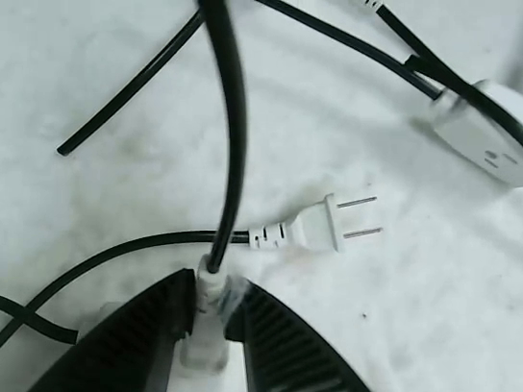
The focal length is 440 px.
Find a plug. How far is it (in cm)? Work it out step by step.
Location: (315, 230)
Endpoints: (315, 250), (316, 204)
Apparent size = √((316 - 315)² + (250 - 204)²) = 46 px
True size ≈ 1.9 cm
Distance = focal length × true size / apparent size = 440 × 1.9 / 46 = 18.2 cm
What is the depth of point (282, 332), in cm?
10.9
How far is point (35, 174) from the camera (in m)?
0.20
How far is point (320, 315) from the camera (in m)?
0.18
